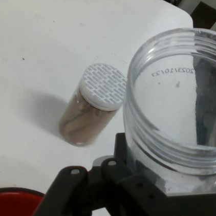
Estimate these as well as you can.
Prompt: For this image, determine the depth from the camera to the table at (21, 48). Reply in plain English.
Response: Relative to the camera, the table at (21, 48) sits at a depth of 52.2 cm.

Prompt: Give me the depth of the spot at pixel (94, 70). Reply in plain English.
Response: The spot at pixel (94, 70) appears at a camera distance of 39.3 cm.

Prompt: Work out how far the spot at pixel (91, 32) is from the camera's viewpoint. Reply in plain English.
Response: The distance between the lens and the spot at pixel (91, 32) is 61.2 cm.

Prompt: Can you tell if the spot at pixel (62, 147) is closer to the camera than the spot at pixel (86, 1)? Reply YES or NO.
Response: YES.

